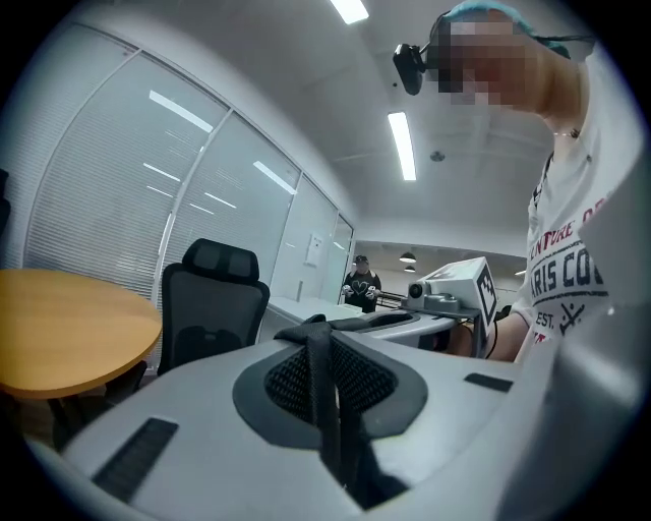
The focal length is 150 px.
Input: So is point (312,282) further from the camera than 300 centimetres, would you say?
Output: Nope
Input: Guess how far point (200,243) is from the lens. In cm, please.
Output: 55.9 centimetres or so.
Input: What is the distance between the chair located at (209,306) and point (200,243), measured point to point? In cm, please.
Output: The distance is about 28.4 centimetres.
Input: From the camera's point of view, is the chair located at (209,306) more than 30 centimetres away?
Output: Yep
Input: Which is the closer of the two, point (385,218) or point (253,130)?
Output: Looks like point (253,130).
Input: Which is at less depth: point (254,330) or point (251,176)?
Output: That would be point (254,330).
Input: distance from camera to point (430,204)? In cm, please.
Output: Approximately 266.3 centimetres.
